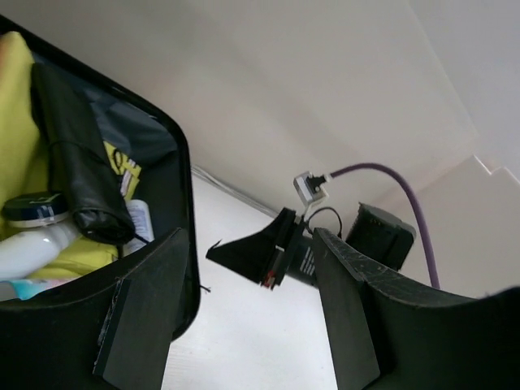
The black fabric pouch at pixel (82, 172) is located 0.29 m from the end effector's fingertips.
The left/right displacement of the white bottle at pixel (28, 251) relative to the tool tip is 0.23 m left.
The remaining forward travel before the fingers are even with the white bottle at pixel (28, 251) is 0.08 m.
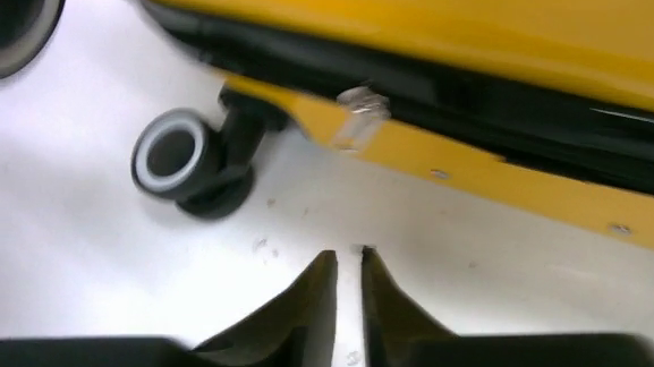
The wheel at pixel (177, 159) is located 0.16 m from the end effector's fingertips.
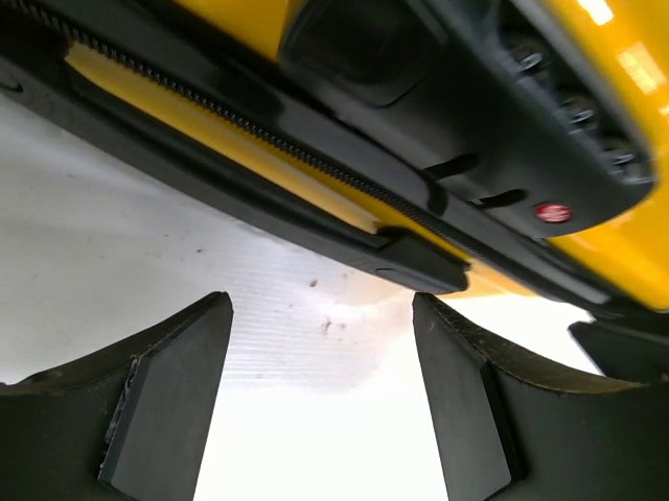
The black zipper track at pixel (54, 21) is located 0.11 m from the end effector's fingertips.
